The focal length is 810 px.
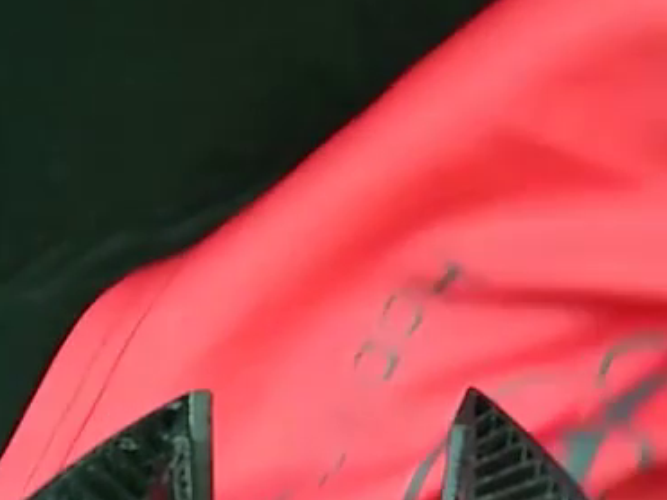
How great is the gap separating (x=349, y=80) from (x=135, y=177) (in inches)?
2.72

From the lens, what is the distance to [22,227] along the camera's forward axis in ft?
0.810

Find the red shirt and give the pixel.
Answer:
[531, 243]

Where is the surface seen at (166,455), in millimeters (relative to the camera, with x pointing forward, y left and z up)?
(114, 24, -29)

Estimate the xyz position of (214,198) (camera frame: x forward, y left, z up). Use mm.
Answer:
(242, 35, 15)

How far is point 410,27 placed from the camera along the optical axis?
23.3 cm

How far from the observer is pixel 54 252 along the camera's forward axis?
0.247m

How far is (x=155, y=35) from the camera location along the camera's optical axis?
24.1cm

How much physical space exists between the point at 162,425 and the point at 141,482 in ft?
0.048

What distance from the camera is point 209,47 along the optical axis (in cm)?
24.0

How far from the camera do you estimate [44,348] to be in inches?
9.87

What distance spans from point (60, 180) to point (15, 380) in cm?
6.6

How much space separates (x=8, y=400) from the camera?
10.06 inches

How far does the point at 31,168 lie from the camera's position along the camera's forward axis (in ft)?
0.806

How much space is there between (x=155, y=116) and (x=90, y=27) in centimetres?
3.2
